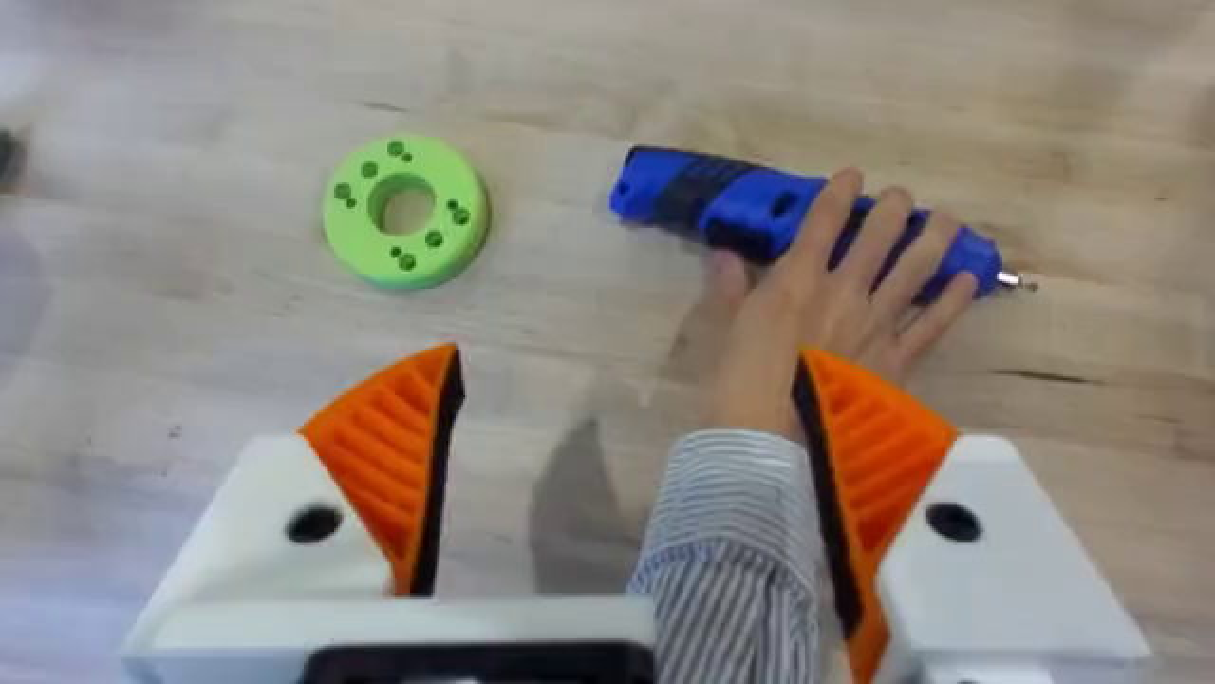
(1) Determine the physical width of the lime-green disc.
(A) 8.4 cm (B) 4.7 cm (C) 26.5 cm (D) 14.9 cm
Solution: A
